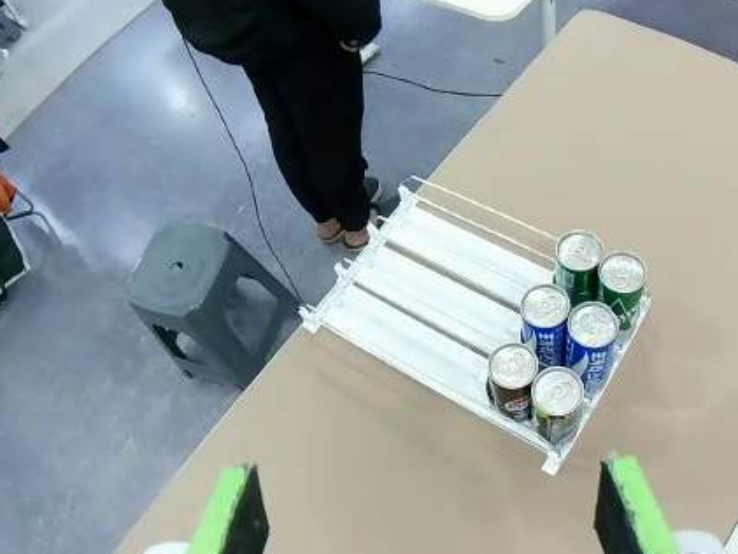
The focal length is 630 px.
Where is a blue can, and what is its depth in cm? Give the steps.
Position in the image: (591, 328)
Edge pixels: (567, 346), (614, 351)
Apparent size = √((614 - 567)² + (351 - 346)²) = 47 px
Physical size ≈ 4.9 cm
Distance from the camera = focal length · physical size / apparent size = 630 · 4.9 / 47 = 65.7 cm
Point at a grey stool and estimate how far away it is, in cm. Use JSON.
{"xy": [190, 270], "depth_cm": 150.0}
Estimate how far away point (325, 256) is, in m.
2.01
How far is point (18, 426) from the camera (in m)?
1.81
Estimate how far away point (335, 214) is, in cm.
182.9
